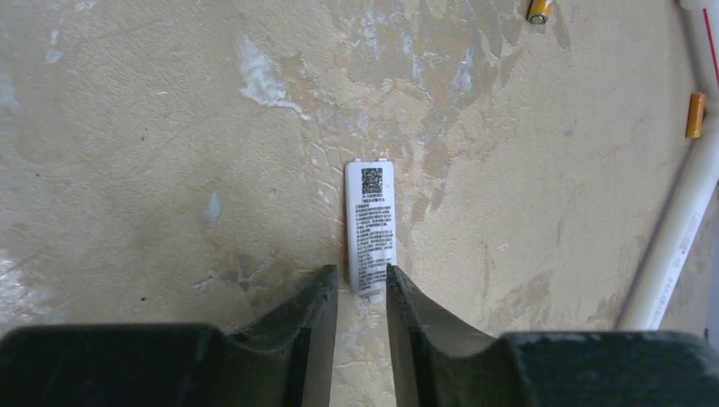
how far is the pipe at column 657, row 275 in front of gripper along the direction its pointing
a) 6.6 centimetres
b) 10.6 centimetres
b
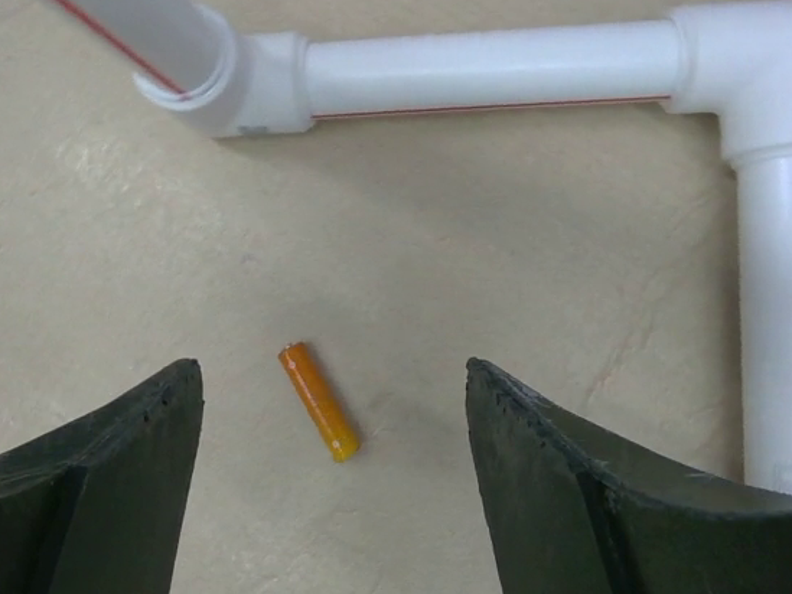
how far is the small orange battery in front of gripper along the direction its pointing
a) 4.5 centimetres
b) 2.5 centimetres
a
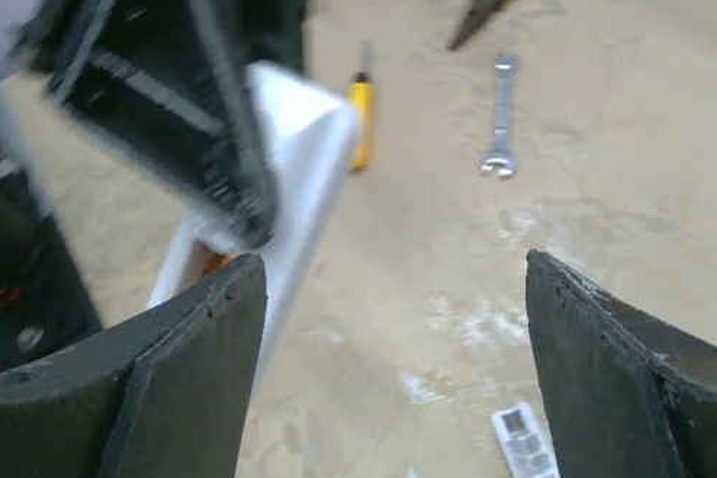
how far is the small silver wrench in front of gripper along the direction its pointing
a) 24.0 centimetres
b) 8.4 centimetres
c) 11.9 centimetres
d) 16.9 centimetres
a
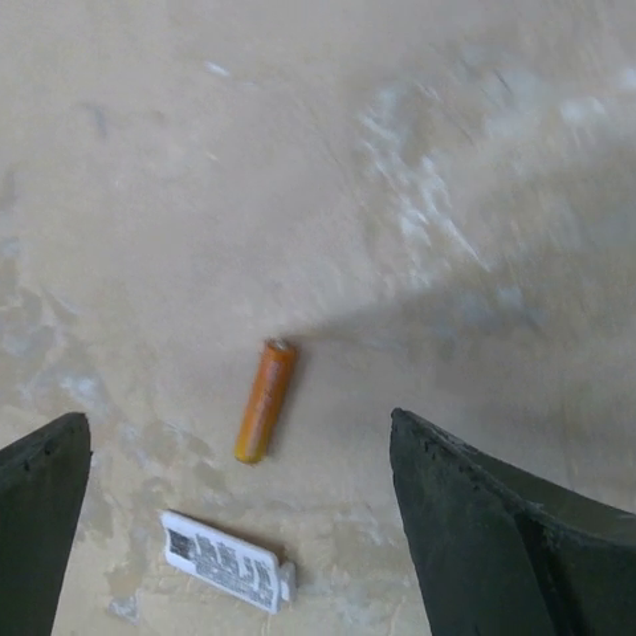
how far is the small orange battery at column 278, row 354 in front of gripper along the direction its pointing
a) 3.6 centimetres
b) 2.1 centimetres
a
